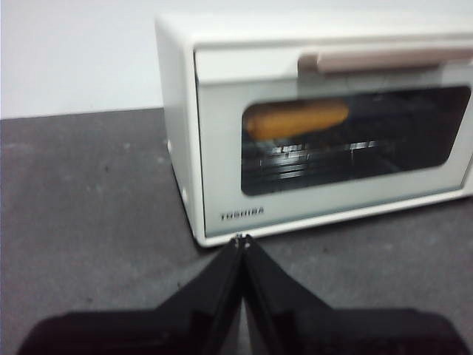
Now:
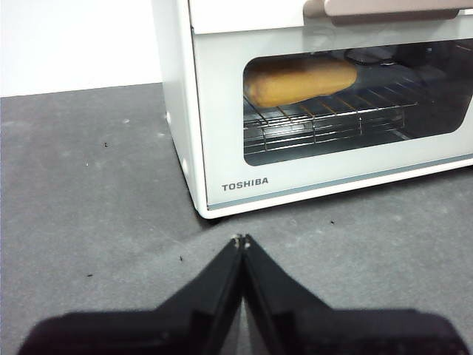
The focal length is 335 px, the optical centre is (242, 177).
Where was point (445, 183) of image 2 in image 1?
[433, 213]
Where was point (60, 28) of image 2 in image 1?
[65, 54]
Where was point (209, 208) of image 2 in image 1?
[207, 236]
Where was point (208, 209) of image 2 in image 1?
[206, 237]
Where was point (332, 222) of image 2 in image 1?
[325, 250]
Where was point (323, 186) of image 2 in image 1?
[316, 215]
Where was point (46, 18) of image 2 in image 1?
[52, 45]
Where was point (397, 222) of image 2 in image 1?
[388, 251]
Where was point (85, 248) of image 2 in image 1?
[85, 273]
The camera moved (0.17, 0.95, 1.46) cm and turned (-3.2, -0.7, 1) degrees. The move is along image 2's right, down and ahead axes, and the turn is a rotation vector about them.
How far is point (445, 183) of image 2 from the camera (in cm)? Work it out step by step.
In image 1: (433, 213)
Lens distortion: small
Without the rotation = (433, 213) rotated by (3.2, 0.7, -1) degrees = (438, 191)
Shift in y = 191 − 183 = 8 px, too small to triangulate
Depth by eye ≈ 38.1 cm
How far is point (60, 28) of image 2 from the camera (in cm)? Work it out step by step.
In image 1: (65, 54)
Lens distortion: small
Without the rotation = (65, 54) rotated by (3.2, 0.7, -1) degrees = (64, 36)
Shift in y = 36 − 28 = 8 px, too small to triangulate
Depth by eye ≈ 60.4 cm
